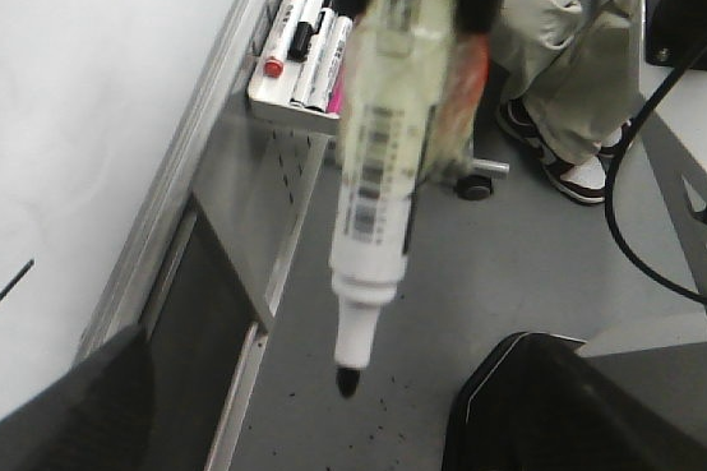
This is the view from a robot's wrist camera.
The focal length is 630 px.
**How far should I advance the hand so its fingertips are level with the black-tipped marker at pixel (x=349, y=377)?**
0.9 cm.

